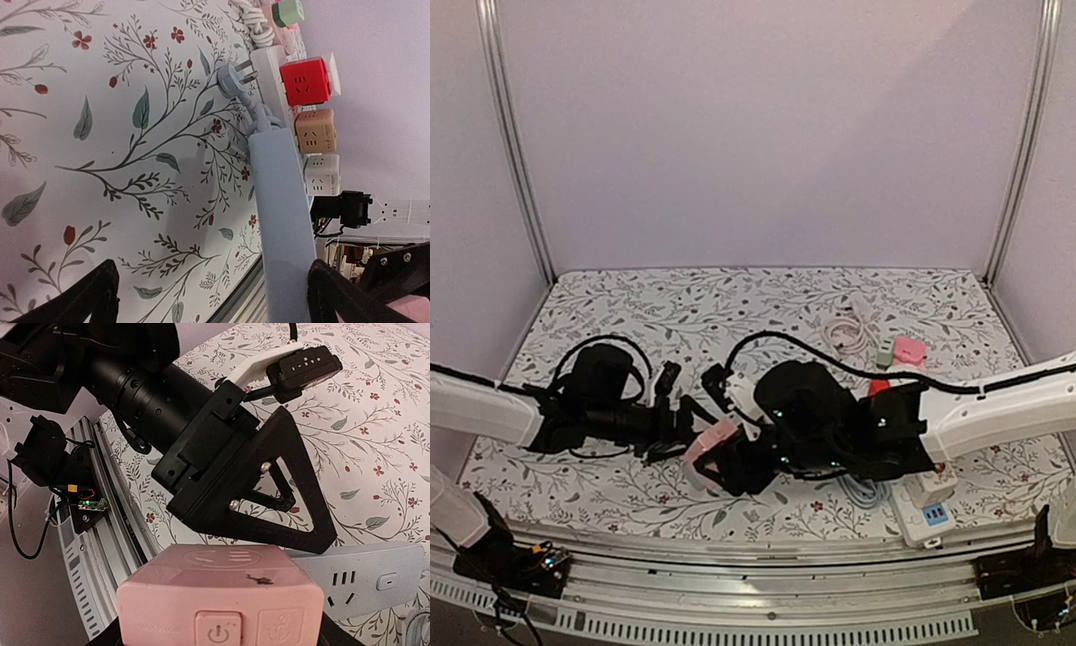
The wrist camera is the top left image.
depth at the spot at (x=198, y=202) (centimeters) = 20.0
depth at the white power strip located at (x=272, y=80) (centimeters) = 28.9
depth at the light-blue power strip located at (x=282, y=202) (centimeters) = 11.5
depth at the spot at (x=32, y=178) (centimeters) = 9.5
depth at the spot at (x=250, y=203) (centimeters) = 27.4
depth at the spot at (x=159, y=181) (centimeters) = 16.7
